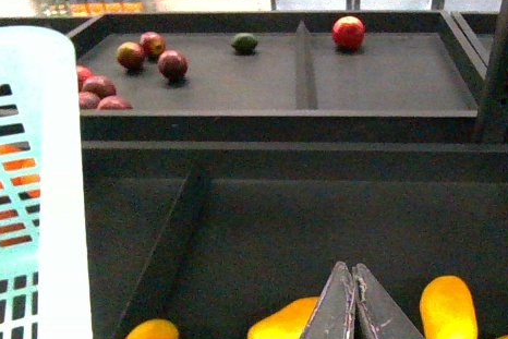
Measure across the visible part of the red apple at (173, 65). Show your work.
Real span ≈ 8.7 cm
Edges: (162, 54), (184, 76)
Span in pixels = √((184 - 162)² + (76 - 54)²) = 31 px
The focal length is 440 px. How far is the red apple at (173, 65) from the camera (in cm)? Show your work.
Distance = focal length × real span / span in pixels = 440 × 8.7 / 31 = 123.5 cm
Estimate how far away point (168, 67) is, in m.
1.23
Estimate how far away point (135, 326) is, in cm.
44.3
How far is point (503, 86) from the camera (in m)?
0.74
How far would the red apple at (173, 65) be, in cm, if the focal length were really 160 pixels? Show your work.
Distance = focal length × real span / span in pixels = 160 × 8.7 / 31 = 44.9 cm
